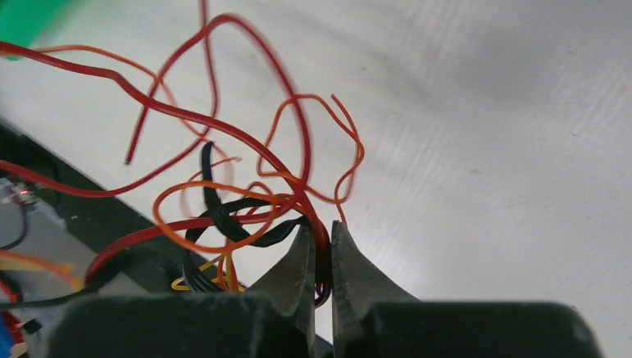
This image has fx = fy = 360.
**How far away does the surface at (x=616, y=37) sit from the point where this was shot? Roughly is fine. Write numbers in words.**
Seventeen centimetres.

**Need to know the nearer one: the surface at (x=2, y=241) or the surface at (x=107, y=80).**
The surface at (x=107, y=80).

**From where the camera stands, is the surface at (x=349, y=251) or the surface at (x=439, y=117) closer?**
The surface at (x=349, y=251).

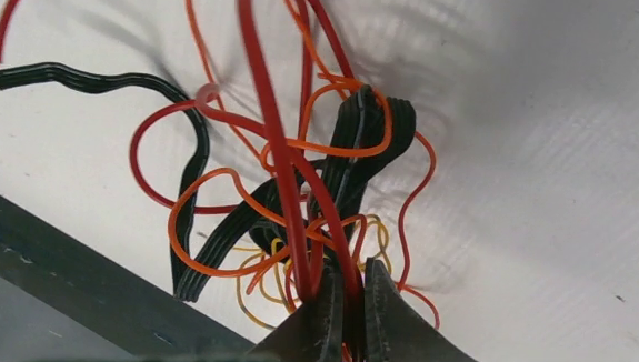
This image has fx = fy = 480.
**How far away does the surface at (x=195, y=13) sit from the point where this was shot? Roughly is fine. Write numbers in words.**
Eighteen centimetres.

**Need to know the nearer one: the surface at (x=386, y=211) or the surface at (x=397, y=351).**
The surface at (x=397, y=351).

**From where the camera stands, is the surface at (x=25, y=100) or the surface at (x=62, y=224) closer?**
The surface at (x=25, y=100).

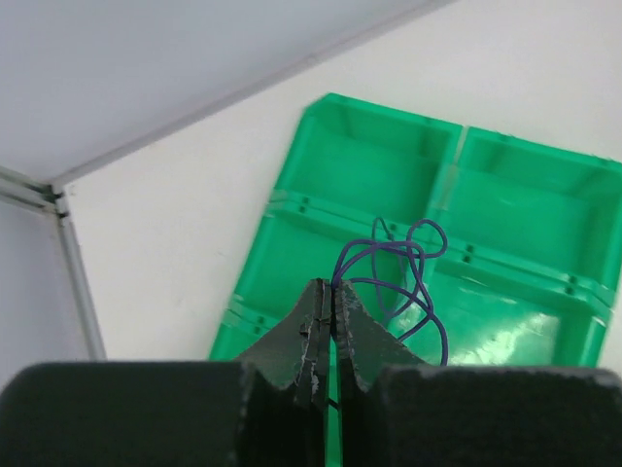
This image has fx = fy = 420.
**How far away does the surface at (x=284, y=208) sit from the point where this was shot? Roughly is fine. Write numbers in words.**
Forty-one centimetres.

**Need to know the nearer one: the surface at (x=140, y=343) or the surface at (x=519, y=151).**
The surface at (x=519, y=151).

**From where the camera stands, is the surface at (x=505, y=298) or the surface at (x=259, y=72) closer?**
The surface at (x=505, y=298).

